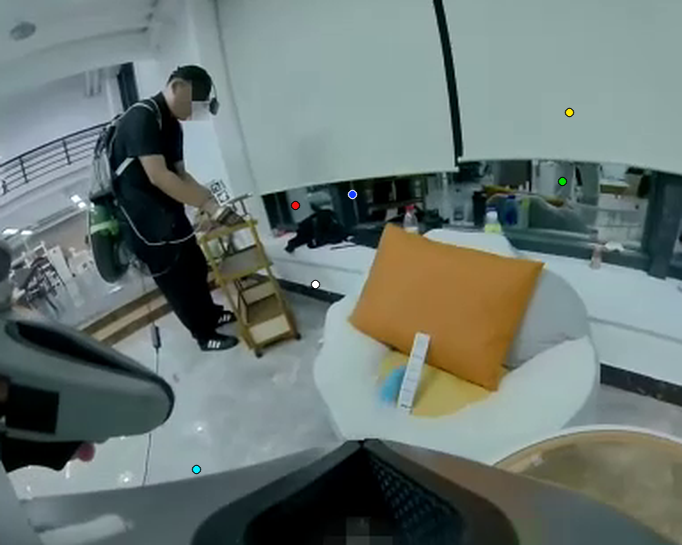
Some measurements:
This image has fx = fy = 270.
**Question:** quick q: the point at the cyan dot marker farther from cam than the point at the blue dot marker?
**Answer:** No

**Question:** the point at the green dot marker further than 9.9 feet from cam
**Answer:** No

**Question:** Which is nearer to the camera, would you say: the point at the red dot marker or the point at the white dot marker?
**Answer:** The closer one is the point at the white dot marker.

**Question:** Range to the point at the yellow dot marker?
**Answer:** Its depth is about 2.2 feet.

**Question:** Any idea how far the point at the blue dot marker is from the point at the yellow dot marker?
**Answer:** I'd say 4.1 feet.

